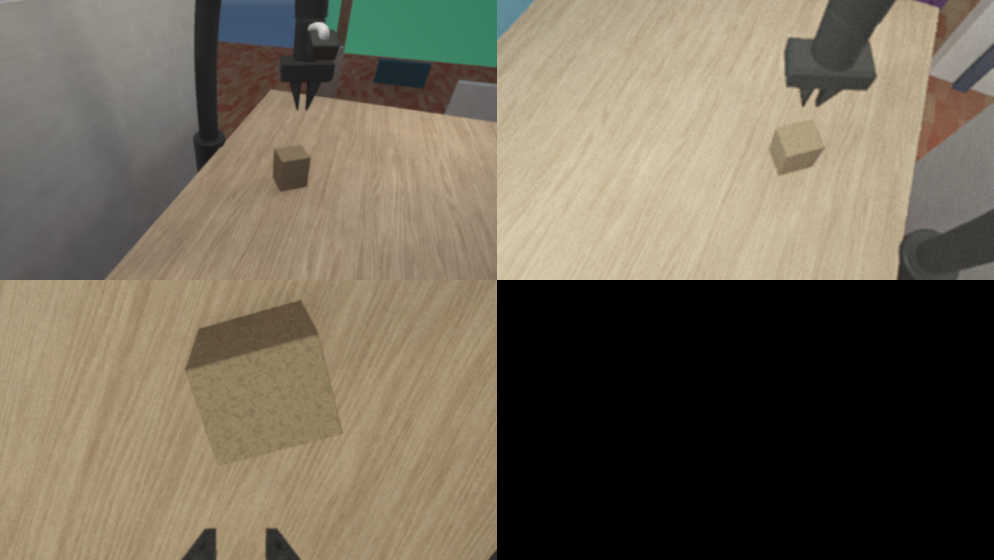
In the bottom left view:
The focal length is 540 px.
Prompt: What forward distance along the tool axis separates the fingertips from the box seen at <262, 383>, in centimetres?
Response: 10.1 cm

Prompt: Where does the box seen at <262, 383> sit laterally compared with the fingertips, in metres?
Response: 0.010 m to the right

